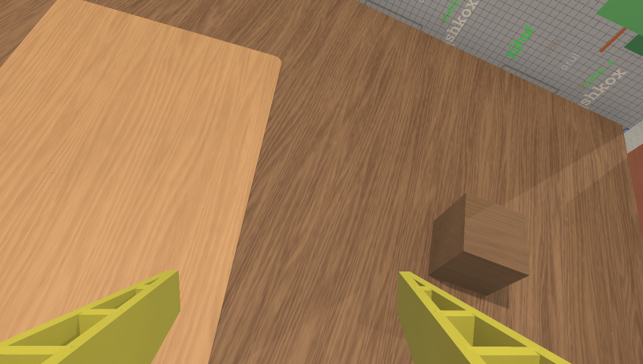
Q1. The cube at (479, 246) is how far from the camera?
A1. Approximately 295 millimetres

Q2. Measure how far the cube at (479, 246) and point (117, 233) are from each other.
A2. Approximately 262 millimetres

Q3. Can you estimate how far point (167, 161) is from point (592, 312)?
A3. Approximately 392 millimetres

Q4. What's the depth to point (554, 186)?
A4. Approximately 432 millimetres

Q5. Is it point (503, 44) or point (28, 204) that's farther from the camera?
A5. Point (503, 44)

